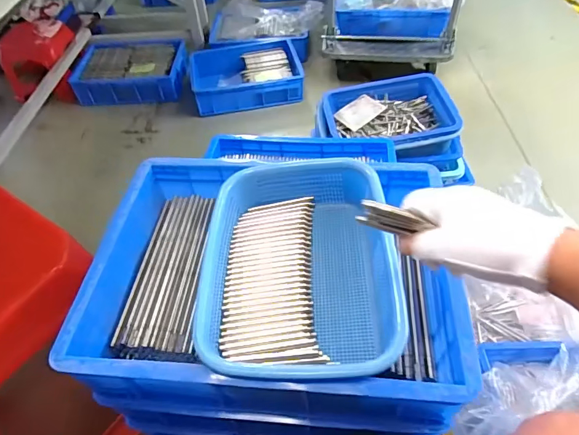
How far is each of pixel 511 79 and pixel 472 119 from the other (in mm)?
342

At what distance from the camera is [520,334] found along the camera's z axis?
0.853 metres

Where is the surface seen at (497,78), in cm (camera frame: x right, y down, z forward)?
(79.8, -53.2, 159.5)

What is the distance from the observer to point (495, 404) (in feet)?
2.191

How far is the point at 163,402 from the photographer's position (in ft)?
1.500

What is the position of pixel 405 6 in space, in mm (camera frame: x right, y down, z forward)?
(398, -721, 1422)

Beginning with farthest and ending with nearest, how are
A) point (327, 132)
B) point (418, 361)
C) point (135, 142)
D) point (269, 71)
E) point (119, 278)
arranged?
1. point (269, 71)
2. point (135, 142)
3. point (327, 132)
4. point (119, 278)
5. point (418, 361)

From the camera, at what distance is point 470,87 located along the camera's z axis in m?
1.484

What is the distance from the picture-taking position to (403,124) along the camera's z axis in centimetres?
102.2

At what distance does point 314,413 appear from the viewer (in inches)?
17.58

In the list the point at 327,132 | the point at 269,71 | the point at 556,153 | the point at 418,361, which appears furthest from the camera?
the point at 269,71

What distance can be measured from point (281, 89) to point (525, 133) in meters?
0.818

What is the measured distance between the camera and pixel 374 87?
106.9 centimetres

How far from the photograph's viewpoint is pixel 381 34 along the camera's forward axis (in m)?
1.459

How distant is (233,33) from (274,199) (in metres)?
1.325

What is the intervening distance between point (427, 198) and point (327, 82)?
1403 mm

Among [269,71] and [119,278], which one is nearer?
[119,278]

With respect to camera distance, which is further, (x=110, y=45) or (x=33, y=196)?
(x=110, y=45)

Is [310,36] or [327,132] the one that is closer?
[327,132]

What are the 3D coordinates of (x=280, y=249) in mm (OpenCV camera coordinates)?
(-11, 40, 516)

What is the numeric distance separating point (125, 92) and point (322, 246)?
1299 mm

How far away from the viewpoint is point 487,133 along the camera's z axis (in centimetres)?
134.7

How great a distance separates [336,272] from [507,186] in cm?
60.0
